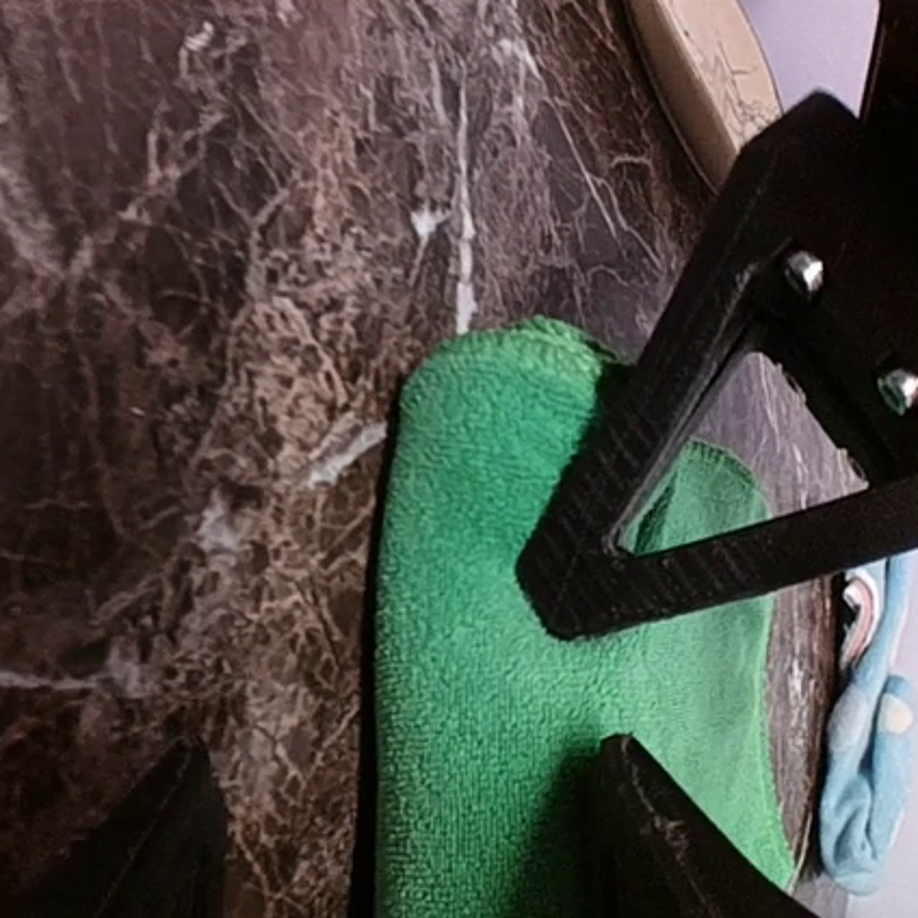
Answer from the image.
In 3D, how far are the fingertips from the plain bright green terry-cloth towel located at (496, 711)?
1.9 centimeters
